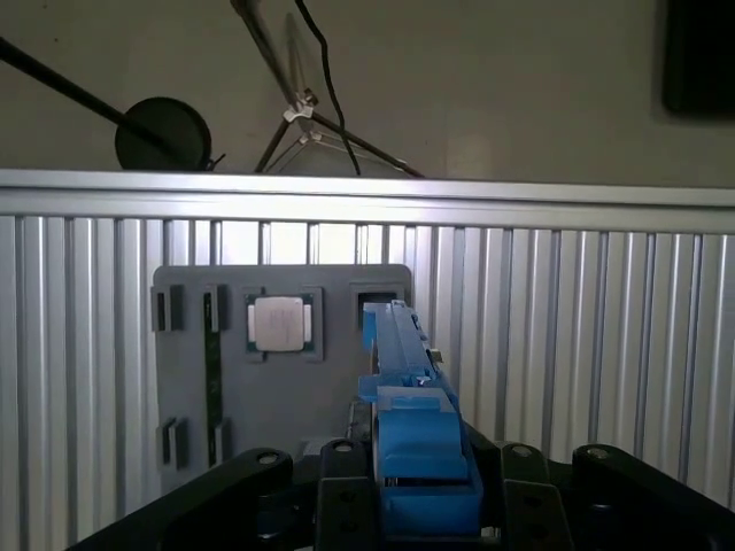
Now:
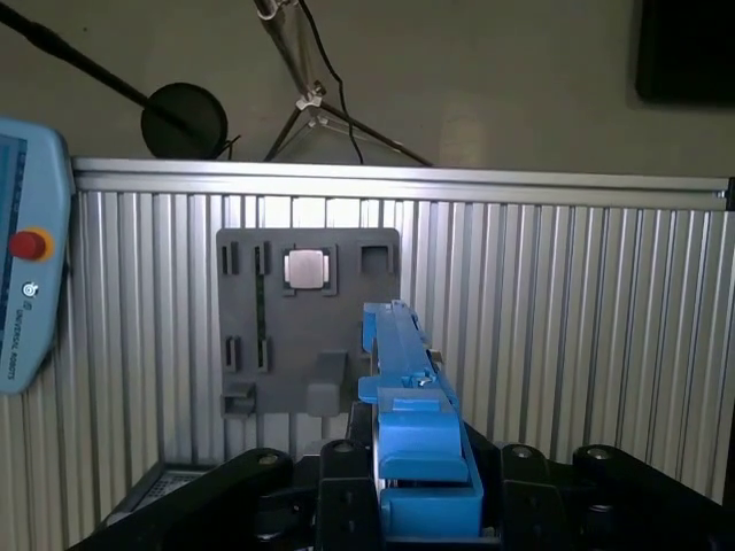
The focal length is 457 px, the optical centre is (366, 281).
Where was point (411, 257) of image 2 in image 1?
[428, 305]
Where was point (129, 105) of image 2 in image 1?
[101, 121]
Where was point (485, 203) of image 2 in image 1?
[529, 230]
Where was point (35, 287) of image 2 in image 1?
out of view
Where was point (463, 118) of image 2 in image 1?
[472, 135]
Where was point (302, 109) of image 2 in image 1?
[291, 121]
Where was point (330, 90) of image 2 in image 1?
[323, 100]
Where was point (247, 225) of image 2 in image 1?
[198, 261]
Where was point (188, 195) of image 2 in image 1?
[116, 220]
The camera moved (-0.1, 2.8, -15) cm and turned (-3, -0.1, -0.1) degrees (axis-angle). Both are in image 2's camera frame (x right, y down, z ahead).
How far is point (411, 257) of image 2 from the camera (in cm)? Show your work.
Same point in image 1: (428, 305)
Lens distortion: small
Corrected for the turn = (428, 305) rotated by (3, 0.1, 0.1) degrees = (429, 281)
Parallax in y = 281 - 257 = 24 px
Pixels from centre = 281 - 281 = 0 px
Depth = (focal length · move down - pixels from centre · move ahead) / parallax = (457 · 2.8 - 0 · (-15)) / 24 = (1279.6 - 0) / 24 = 1279.6 / 24 = 53.3 cm
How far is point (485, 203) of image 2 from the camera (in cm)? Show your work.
Same point in image 1: (529, 230)
Lens distortion: small
Corrected for the turn = (529, 230) rotated by (3, 0.1, 0.1) degrees = (531, 206)
Parallax in x = 531 - 485 = 46 px
Pixels from centre = 531 - 366 = 165 px
Depth = (focal length · move right - pixels from centre · move ahead) / parallax = (457 · (-0.1) - 165 · (-15)) / 46 = (-45.7 - (-2475)) / 46 = 2429.3 / 46 = 52.8 cm
